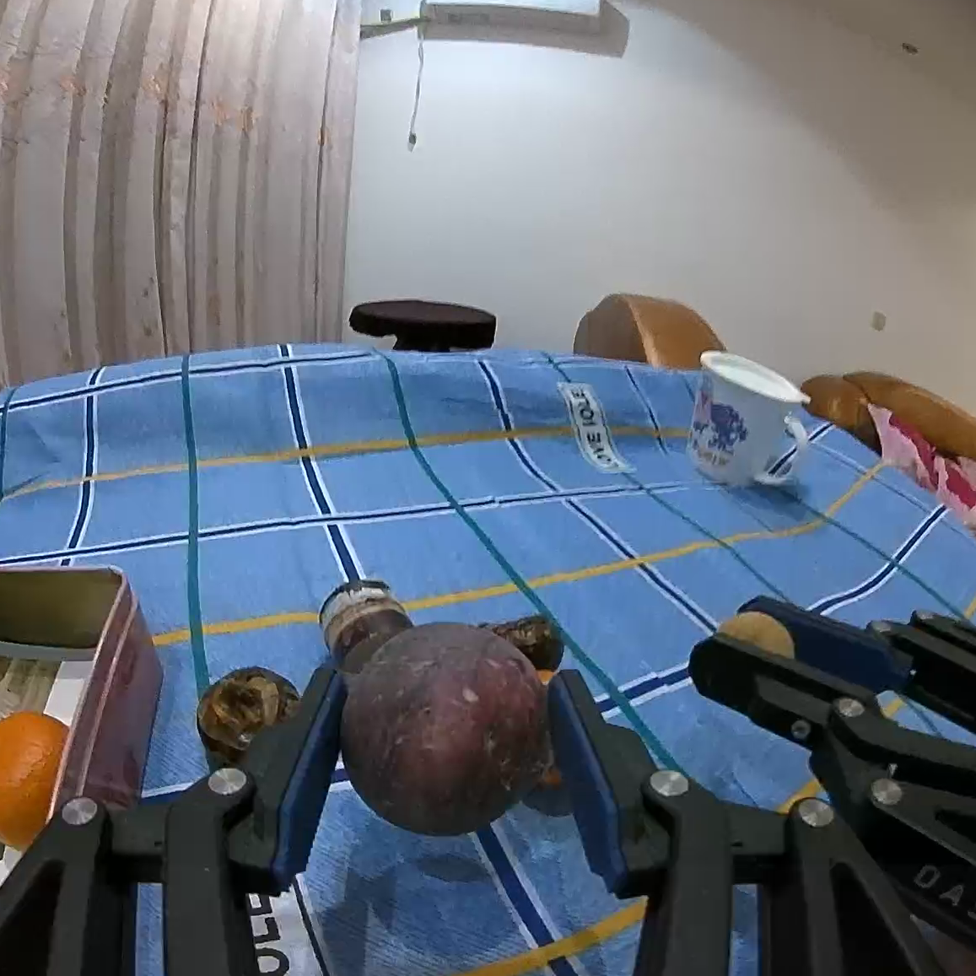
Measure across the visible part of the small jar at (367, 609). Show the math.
True span: about 3.1 cm
Endpoints: (322, 636), (393, 595)
Span in pixels = sqrt((393 - 322)^2 + (636 - 595)^2) = 82 px
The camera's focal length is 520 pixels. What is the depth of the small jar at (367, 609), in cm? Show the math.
Depth = focal length * true span / span in pixels = 520 * 3.1 / 82 = 19.7 cm
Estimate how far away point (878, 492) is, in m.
0.341
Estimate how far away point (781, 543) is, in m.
0.322
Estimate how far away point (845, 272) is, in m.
1.891
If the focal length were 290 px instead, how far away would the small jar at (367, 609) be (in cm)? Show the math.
Depth = focal length * true span / span in pixels = 290 * 3.1 / 82 = 11.0 cm
